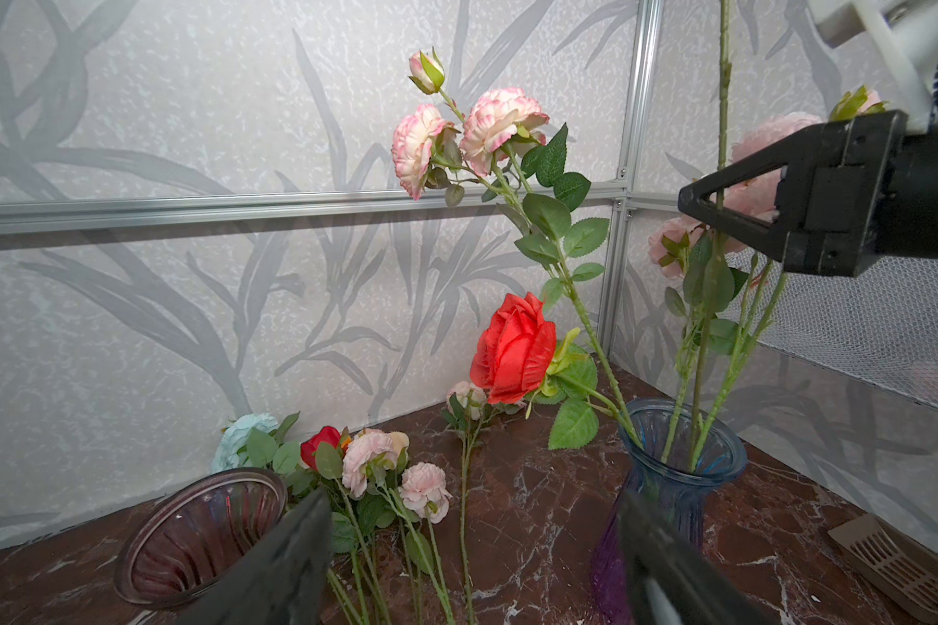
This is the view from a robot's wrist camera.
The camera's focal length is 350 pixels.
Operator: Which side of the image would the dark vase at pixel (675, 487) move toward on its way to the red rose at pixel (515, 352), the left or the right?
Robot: left
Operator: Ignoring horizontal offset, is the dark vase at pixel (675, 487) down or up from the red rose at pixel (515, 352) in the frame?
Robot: down
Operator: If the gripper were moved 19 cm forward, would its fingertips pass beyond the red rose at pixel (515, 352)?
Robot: yes
